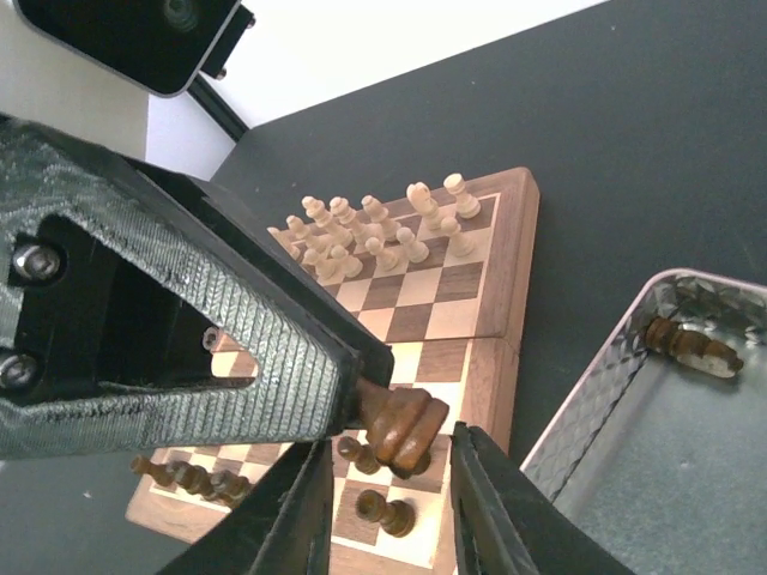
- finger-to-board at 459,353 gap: 18.1 cm
